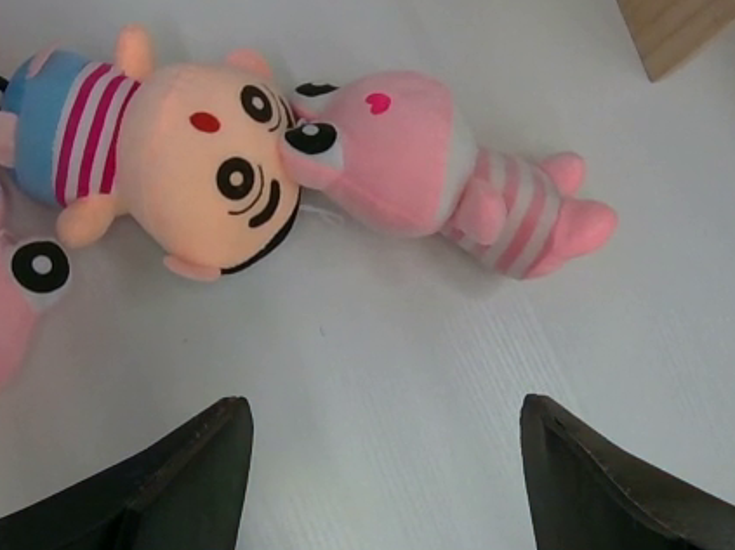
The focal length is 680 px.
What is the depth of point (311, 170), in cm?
37.1
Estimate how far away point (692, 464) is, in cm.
48.5
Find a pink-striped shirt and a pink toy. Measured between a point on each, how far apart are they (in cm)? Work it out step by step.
Pink-striped shirt: pixel (101, 92), depth ≈ 36.7 cm
Pink toy: pixel (388, 144), depth ≈ 36.4 cm
Gap across the image ≈ 15.9 cm
Depth gap = 36.7 − 36.4 = 0.3 cm
Straight-line distance = √(gap across the image² + depth gap²) = √(15.9² + 0.3²) = 15.9 cm
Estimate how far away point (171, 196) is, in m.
0.353
